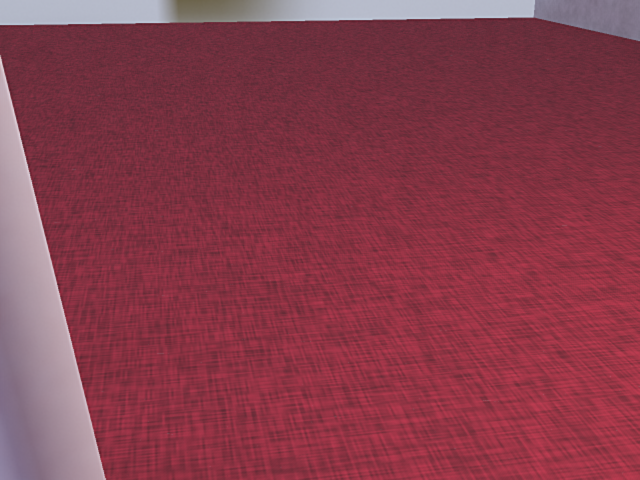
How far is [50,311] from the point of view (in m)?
0.356

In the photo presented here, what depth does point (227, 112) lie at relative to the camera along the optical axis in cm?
237.5

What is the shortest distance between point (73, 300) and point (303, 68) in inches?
84.27

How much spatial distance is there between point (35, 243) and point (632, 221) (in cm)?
132.8

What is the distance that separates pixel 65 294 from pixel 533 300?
0.662m

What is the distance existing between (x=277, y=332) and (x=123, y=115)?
143.4 centimetres

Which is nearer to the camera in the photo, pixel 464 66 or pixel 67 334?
pixel 67 334

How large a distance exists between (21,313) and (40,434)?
54 millimetres

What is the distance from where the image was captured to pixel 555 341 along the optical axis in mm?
1049

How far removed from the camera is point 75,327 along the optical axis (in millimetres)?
1081

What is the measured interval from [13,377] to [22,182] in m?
0.081

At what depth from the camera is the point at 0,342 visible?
13.29 inches

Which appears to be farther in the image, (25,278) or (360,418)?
(360,418)

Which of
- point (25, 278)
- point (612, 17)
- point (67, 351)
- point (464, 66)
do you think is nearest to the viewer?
point (25, 278)

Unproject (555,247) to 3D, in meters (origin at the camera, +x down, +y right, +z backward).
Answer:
(0.012, 0.387, -1.363)

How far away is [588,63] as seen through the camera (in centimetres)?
330.1

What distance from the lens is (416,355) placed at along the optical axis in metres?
1.013

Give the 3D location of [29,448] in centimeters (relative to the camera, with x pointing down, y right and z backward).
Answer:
(8.9, -12.3, -35.2)

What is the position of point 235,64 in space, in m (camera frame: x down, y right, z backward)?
(-0.685, -0.330, -3.238)

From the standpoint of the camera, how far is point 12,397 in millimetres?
344

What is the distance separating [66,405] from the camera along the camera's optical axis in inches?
14.29

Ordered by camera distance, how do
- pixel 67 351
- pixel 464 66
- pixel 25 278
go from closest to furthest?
1. pixel 25 278
2. pixel 67 351
3. pixel 464 66

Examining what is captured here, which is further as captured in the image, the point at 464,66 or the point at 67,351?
the point at 464,66
